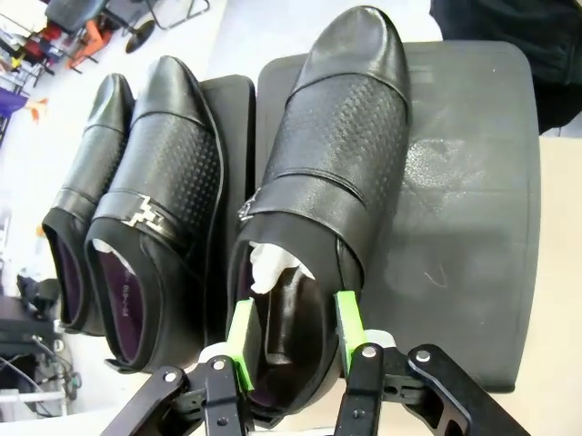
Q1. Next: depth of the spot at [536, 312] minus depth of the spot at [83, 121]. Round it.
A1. about -2.13 meters

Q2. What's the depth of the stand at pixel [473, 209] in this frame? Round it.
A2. about 0.20 meters

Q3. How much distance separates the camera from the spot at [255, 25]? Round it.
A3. about 1.73 meters

